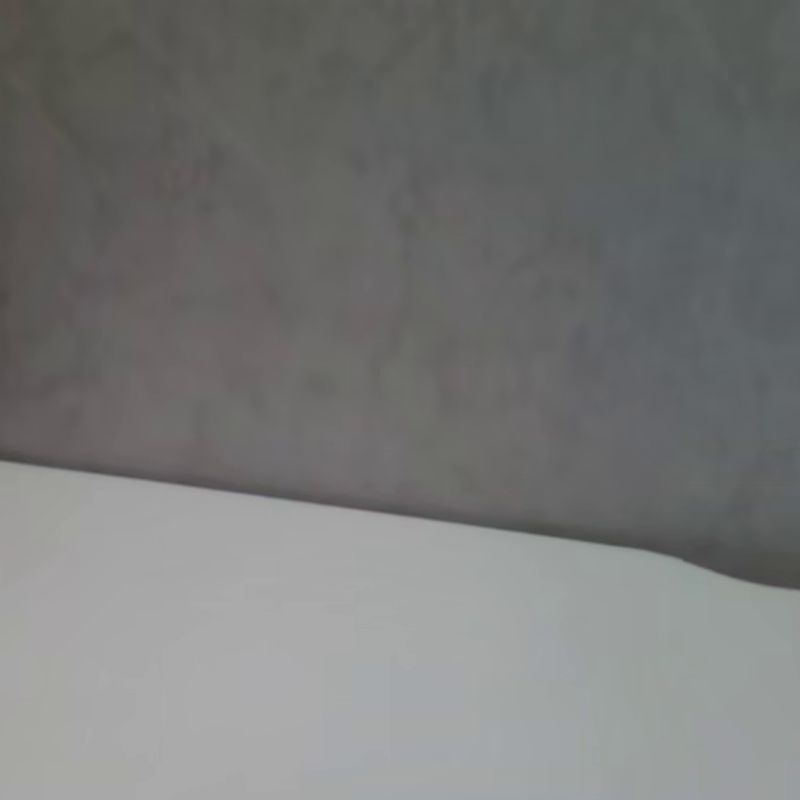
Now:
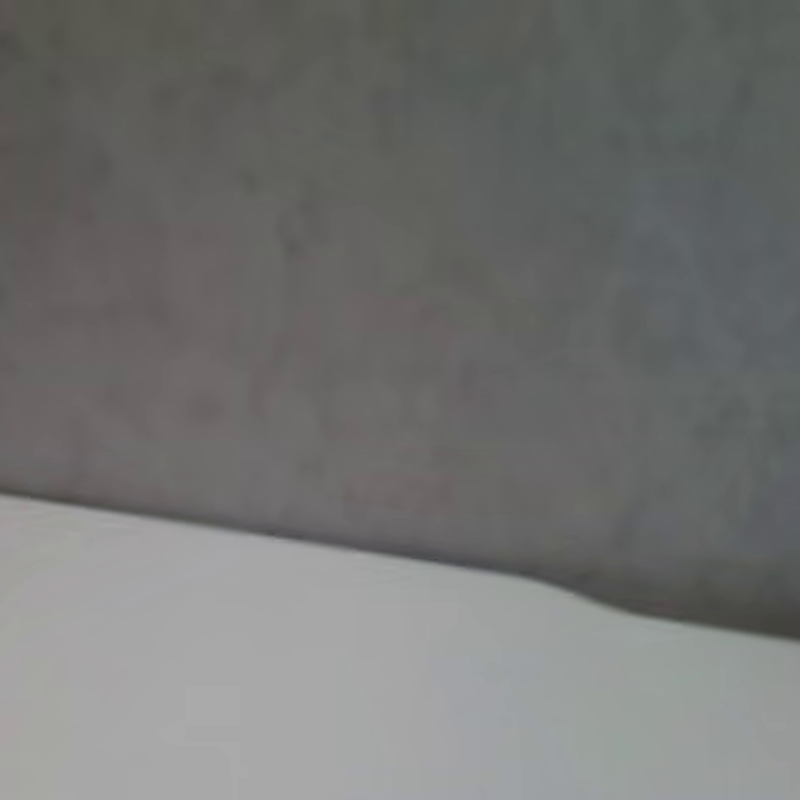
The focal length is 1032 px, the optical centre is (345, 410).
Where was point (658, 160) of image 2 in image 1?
[773, 124]
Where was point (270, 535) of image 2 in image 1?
[386, 512]
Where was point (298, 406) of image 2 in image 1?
[410, 385]
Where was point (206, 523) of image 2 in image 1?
[323, 502]
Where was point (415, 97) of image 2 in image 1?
[523, 73]
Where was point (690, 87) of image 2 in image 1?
out of view
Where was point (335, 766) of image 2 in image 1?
[472, 732]
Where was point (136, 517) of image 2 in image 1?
[255, 497]
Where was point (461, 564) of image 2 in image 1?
[576, 538]
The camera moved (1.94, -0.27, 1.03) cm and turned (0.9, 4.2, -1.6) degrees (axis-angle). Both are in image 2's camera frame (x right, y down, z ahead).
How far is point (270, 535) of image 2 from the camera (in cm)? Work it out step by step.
In image 1: (386, 512)
Lens distortion: small
With the camera's turn undone = (386, 512) rotated by (-0.9, -4.2, 1.6) degrees = (307, 528)
Disparity in x = 307 - 270 = 37 px
Pixels from centre = 307 - 345 = -38 px
Depth = (focal length * move right - pixels from centre * move ahead) / disparity = (1032 * 1.94 - (-38) * 1.03) / 37 = (2002.08 - (-39.14)) / 37 = 2041.22 / 37 = 55.2 cm
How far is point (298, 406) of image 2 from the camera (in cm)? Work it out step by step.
In image 1: (410, 385)
Lens distortion: small
With the camera's turn undone = (410, 385) rotated by (-0.9, -4.2, 1.6) degrees = (335, 402)
Disparity in x = 335 - 298 = 37 px
Pixels from centre = 335 - 345 = -10 px
Depth = (focal length * move right - pixels from centre * move ahead) / disparity = (1032 * 1.94 - (-10) * 1.03) / 37 = (2002.08 - (-10.3)) / 37 = 2012.38 / 37 = 54.4 cm
